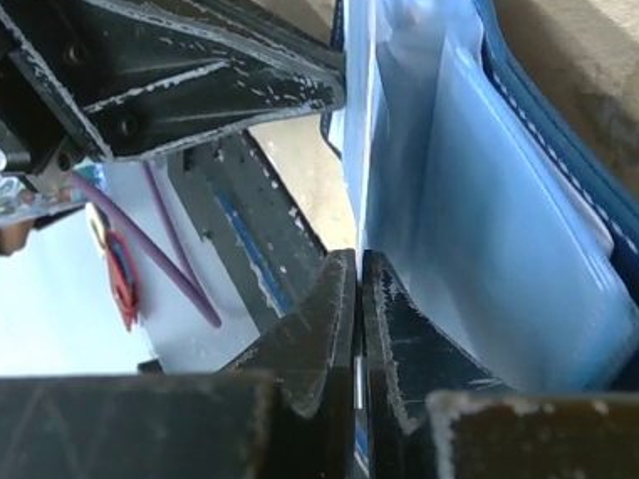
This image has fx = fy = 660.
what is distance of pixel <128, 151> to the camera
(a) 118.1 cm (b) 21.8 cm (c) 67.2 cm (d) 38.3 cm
(b) 21.8 cm
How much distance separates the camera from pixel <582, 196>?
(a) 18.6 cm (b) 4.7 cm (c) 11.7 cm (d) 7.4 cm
(c) 11.7 cm
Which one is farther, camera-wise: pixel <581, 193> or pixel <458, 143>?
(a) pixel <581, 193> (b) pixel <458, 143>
(b) pixel <458, 143>
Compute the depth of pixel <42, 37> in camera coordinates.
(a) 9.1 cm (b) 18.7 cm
(b) 18.7 cm
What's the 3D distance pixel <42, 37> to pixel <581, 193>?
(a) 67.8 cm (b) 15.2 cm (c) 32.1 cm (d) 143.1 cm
(b) 15.2 cm
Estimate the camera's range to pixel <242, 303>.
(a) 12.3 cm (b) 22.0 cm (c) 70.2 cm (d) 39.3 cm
(d) 39.3 cm
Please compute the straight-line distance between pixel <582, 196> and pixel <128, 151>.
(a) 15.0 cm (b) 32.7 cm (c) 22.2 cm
(a) 15.0 cm
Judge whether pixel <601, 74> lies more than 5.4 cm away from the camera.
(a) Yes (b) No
(a) Yes
